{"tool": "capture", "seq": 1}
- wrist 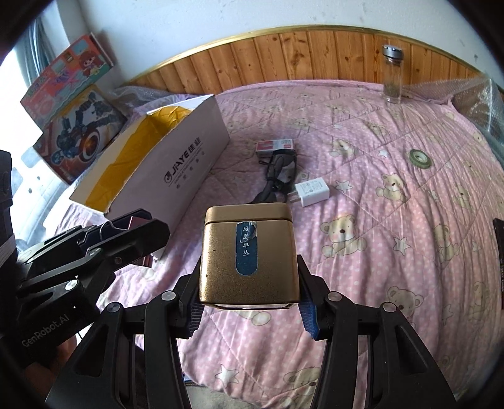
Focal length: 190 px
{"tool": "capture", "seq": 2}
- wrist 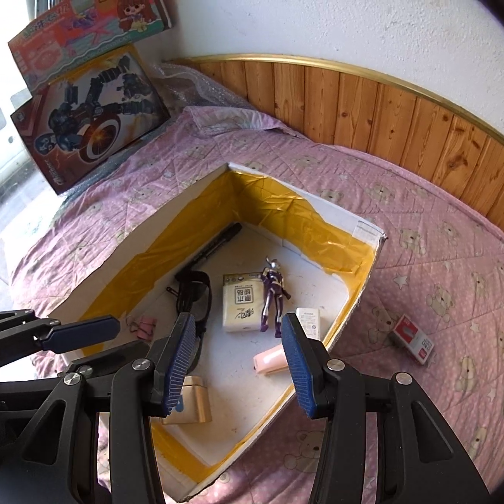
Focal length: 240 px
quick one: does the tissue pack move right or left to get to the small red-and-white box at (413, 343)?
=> right
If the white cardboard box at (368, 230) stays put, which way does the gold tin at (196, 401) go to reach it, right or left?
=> right
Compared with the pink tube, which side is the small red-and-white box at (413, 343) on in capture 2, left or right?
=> right
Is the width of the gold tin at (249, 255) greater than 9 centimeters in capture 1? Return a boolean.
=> false
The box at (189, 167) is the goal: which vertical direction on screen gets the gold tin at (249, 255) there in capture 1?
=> up
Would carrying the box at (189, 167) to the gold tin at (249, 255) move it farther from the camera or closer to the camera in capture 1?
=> closer
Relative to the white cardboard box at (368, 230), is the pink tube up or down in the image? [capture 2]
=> down
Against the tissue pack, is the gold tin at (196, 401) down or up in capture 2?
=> down
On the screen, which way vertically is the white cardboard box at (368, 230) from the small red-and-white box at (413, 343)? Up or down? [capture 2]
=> up
